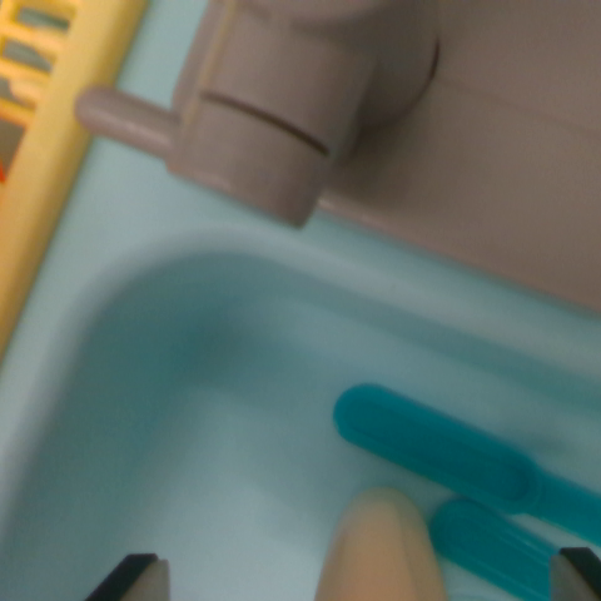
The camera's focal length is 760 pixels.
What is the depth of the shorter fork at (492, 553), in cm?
17.7
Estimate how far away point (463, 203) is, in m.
0.115
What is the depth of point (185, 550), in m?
0.190
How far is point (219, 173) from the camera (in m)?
0.084
